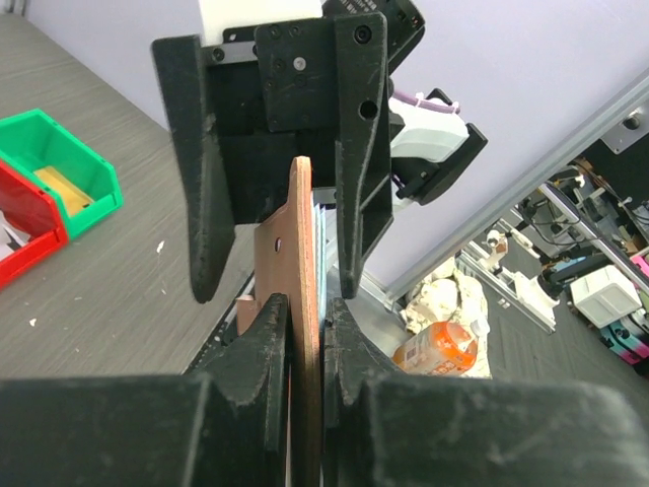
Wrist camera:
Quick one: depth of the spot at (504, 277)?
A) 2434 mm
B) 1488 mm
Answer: B)
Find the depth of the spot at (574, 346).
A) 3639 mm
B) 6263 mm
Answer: A)
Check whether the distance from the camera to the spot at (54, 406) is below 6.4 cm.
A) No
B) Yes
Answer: B)
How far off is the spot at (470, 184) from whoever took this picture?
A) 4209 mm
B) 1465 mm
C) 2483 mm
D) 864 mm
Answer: D)
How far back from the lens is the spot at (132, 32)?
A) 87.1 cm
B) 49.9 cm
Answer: A)
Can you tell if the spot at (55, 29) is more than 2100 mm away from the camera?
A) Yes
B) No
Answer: B)
